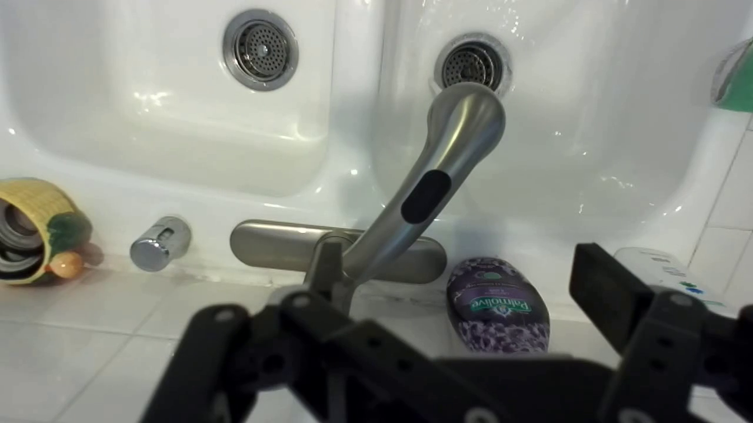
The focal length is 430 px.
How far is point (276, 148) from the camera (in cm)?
65.4
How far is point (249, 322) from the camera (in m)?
0.11
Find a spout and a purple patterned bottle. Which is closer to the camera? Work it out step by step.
Spout: at (466, 112), depth ≈ 27.5 cm
Purple patterned bottle: at (497, 313), depth ≈ 41.5 cm
Comparison: 27.5 < 41.5
Closer: spout
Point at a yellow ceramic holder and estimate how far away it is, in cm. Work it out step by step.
Position in the image: (35, 195)
Opposite edges: (45, 181), (45, 281)
Size in pixels = 281 − 181 = 100 px
True size ≈ 11.5 cm
Depth = focal length × true size ÷ size in pixels = 430 × 11.5 ÷ 100 = 49.5 cm
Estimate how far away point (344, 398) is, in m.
0.10
